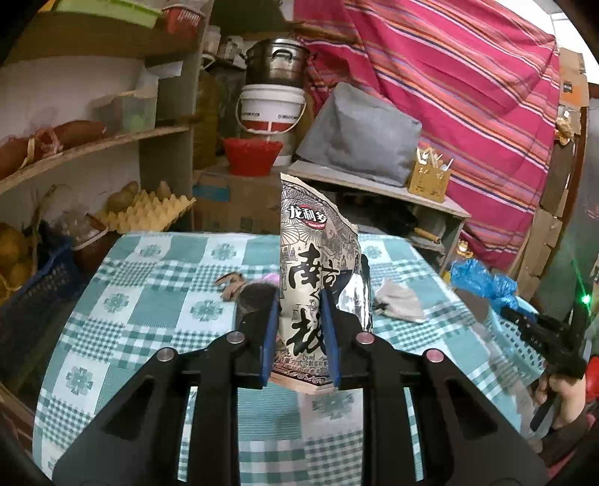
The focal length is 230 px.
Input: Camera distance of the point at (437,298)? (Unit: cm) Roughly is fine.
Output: 38
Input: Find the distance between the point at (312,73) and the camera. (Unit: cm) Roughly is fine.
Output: 97
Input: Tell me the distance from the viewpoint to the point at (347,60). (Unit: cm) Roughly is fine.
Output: 87
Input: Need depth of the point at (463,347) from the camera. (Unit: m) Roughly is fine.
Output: 0.28
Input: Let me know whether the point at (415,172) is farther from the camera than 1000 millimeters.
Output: no
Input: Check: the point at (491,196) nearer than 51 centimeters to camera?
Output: no
